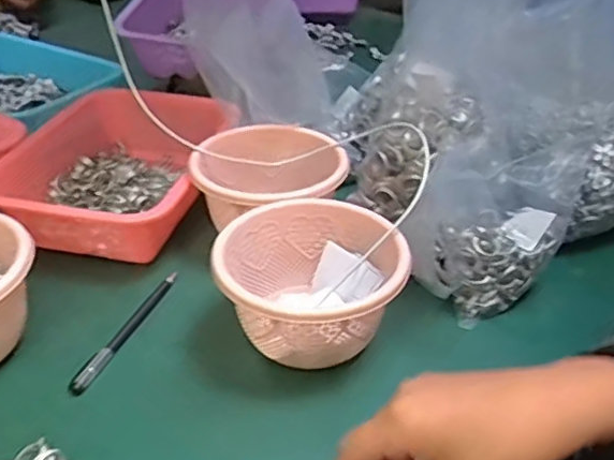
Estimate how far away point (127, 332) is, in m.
0.521
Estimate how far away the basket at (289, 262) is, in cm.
49.7
